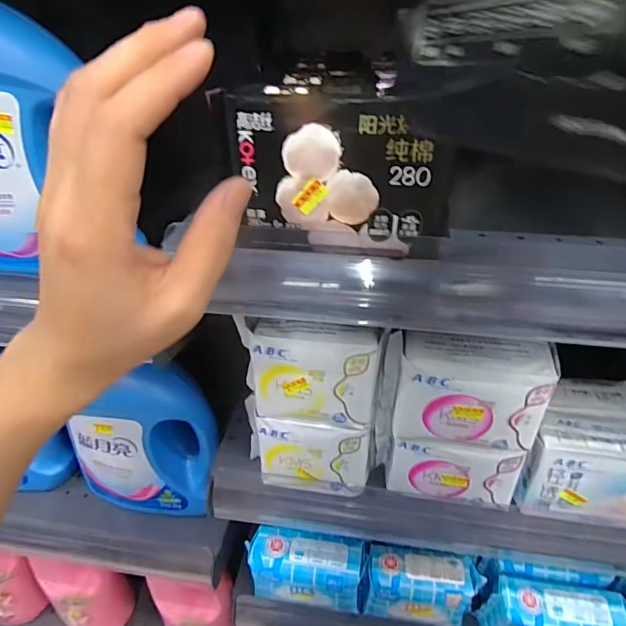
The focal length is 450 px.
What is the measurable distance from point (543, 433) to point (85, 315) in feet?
1.129

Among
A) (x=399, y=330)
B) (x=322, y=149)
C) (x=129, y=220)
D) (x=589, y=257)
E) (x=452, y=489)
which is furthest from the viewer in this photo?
(x=452, y=489)

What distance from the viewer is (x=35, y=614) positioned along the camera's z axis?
76.6 cm

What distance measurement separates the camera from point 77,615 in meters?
0.698

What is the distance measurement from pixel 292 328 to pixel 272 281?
44 mm

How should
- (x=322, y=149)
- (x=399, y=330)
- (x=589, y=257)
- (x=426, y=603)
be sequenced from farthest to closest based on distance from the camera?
(x=426, y=603)
(x=399, y=330)
(x=589, y=257)
(x=322, y=149)

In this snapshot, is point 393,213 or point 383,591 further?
point 383,591

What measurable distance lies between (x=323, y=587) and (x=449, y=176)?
456 mm

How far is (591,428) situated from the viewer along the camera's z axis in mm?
368

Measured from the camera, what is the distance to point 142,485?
51.3 cm

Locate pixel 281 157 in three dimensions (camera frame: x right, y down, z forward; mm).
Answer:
(-17, -86, 249)

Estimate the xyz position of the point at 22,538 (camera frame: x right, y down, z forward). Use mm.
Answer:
(-353, 273, 550)

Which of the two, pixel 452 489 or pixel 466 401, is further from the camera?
pixel 452 489

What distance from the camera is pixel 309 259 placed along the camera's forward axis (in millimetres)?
354

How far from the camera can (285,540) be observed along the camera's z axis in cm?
52.2

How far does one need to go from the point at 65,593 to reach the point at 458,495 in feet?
2.104

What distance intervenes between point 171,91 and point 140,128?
0.016m

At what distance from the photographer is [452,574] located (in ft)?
1.604

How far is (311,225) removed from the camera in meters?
0.272

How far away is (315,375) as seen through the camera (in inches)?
13.36

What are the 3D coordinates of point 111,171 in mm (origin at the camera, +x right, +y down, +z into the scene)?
(-66, -46, 149)

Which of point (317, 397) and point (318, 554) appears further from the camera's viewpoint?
point (318, 554)

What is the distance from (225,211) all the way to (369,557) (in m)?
0.466
